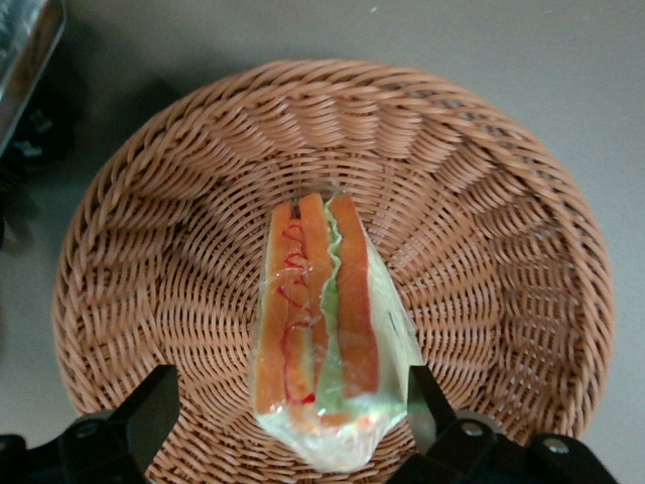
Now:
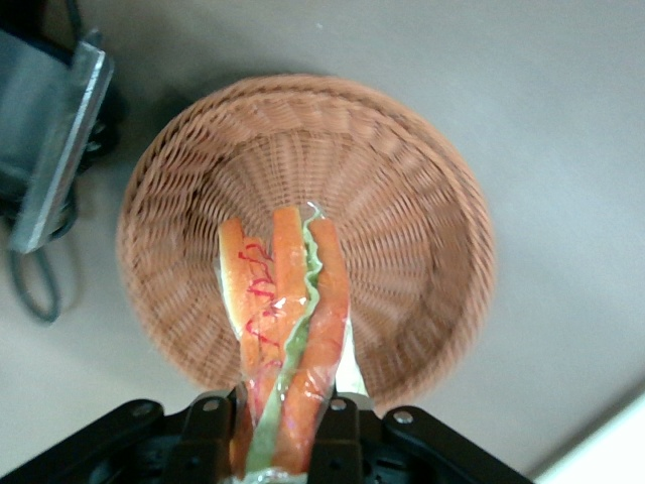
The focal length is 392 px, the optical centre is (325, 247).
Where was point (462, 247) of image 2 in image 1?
[559, 318]
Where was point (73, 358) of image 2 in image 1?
out of view
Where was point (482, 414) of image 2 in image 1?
out of view
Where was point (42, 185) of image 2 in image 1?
out of view
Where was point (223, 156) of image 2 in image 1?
[225, 176]
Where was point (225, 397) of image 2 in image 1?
on the gripper
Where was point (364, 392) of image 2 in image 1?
moved
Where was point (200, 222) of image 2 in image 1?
[182, 268]
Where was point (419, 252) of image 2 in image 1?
[486, 320]
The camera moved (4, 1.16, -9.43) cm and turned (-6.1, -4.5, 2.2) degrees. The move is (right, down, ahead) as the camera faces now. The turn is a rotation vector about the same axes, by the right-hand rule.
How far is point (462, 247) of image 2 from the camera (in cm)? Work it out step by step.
Match in image 1: (559, 318)
Lens distortion: small
Without the rotation = (559, 318) rotated by (6.1, 4.5, -2.2) degrees = (601, 268)
Disparity in x = 601 - 462 = 139 px
Pixels from centre = 601 - 325 = 276 px
Depth = (focal length · move right - pixels from centre · move ahead) / disparity = (392 · 4 - 276 · (-9.43)) / 139 = (1568 - (-2602.68)) / 139 = 4170.68 / 139 = 30.0 cm
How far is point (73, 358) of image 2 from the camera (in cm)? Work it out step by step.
Match in image 1: out of view, so can't triangulate
Depth by eye ≈ 42.0 cm
